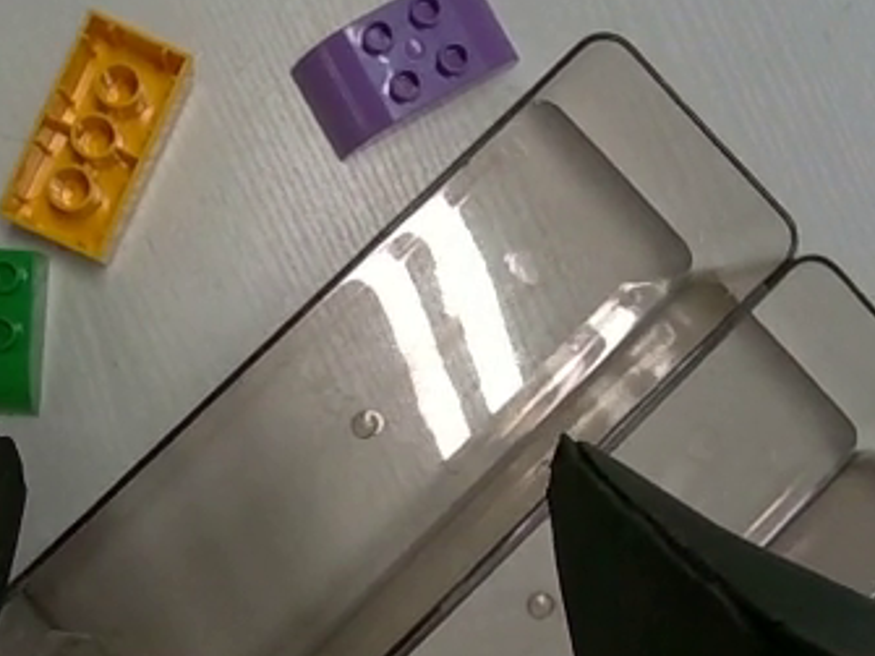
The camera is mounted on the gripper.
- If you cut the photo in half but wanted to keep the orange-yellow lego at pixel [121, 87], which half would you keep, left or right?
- Left.
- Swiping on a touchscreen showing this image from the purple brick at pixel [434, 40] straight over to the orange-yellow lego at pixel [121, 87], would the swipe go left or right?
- Left.
